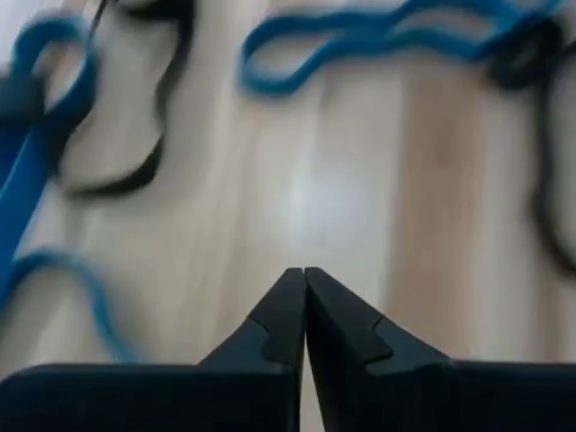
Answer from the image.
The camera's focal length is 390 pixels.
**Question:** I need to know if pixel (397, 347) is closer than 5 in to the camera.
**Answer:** yes

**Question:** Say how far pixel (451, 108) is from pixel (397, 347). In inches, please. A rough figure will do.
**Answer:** 7

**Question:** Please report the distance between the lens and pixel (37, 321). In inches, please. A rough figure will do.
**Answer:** 6

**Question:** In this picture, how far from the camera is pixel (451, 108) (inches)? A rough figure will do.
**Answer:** 8

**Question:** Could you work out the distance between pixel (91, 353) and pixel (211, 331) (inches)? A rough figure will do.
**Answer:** 2

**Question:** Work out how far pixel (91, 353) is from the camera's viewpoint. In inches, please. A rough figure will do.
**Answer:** 6

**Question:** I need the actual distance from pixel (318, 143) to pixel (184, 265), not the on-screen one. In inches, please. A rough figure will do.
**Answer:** 4

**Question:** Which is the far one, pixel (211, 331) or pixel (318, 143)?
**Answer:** pixel (318, 143)

